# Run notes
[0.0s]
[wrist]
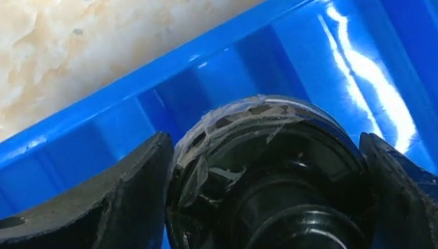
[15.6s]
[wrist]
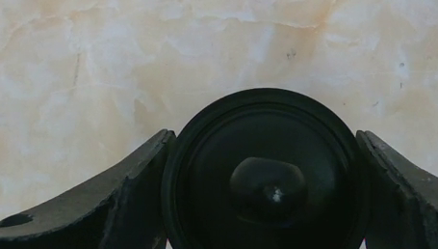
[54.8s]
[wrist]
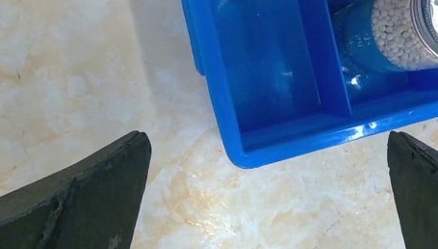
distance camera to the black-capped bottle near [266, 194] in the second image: 10.8 cm
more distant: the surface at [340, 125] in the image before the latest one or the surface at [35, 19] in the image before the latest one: The surface at [35, 19] in the image before the latest one
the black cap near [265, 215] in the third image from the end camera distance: 9.6 cm
